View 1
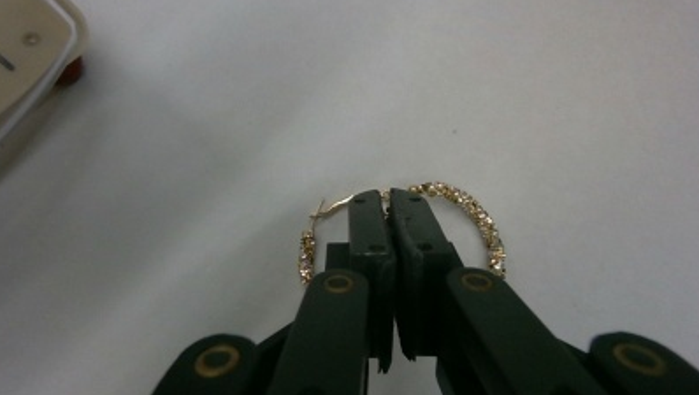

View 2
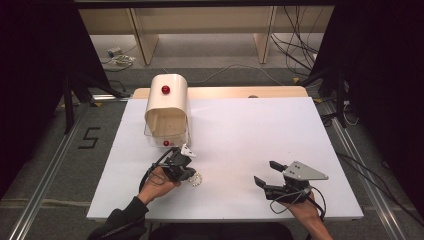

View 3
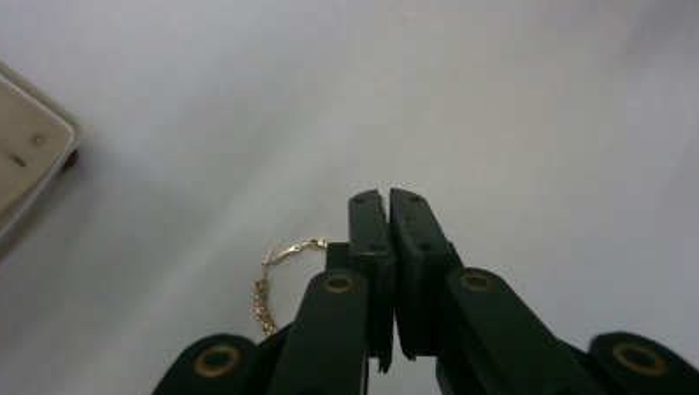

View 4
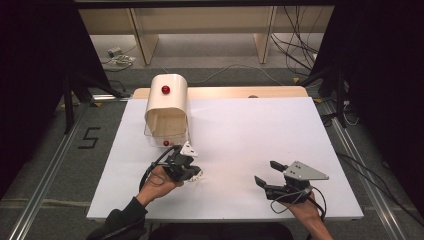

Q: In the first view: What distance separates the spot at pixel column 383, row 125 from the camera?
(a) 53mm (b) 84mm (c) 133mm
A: c
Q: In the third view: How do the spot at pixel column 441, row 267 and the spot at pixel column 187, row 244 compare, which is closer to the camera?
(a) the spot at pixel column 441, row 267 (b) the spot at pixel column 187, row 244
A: a
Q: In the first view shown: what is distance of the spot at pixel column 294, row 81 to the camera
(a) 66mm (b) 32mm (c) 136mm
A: c
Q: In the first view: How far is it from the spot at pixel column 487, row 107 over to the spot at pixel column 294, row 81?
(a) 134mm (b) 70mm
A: b
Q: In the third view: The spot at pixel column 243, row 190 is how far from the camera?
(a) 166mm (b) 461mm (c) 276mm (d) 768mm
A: a
